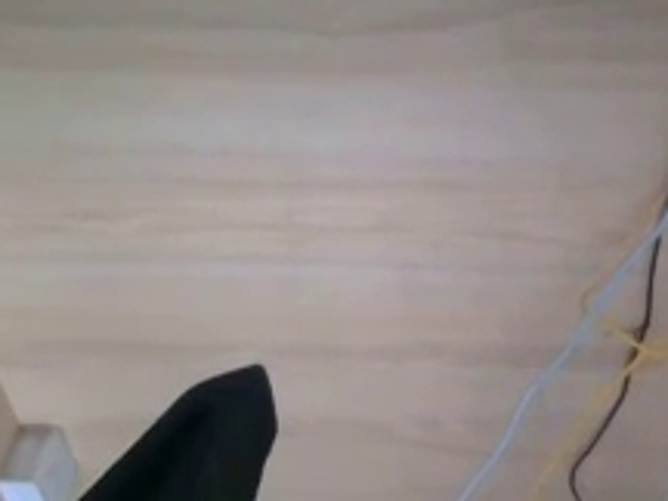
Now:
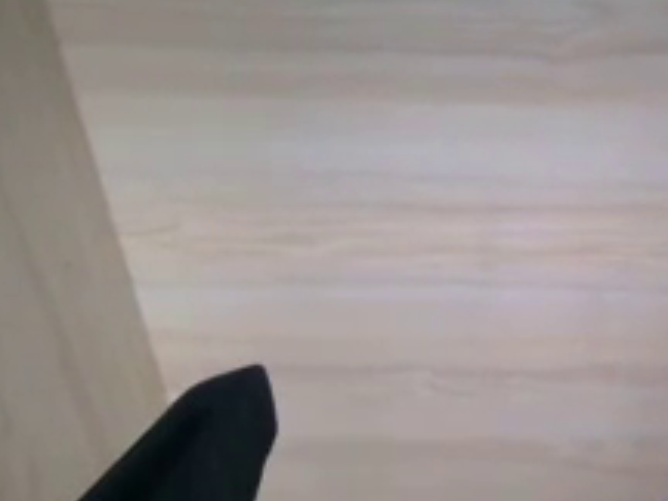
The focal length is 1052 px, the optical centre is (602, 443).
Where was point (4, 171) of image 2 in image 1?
out of view
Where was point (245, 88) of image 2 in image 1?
[22, 60]
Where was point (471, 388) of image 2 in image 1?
[299, 366]
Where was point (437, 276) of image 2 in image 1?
[246, 252]
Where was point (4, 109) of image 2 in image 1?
out of view
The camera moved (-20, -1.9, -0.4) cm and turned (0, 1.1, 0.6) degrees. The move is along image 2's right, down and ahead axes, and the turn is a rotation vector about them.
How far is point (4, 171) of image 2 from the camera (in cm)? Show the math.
Match in image 1: out of view, so can't triangulate
Depth by eye ≈ 70.8 cm
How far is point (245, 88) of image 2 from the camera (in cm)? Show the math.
Match in image 1: (22, 60)
Lens distortion: small
Without the rotation = (22, 60) rotated by (0, -1.1, -0.6) degrees = (-9, 62)
Disparity in x = -9 - 245 = -254 px
Pixels from centre = -9 - 602 = -611 px
Depth = (focal length * move right - pixels from centre * move ahead) / disparity = (1052 * (-20) - (-611) * (-0.4)) / (-254) = (-21040 - 244.4) / (-254) = -21284.4 / (-254) = 83.8 cm
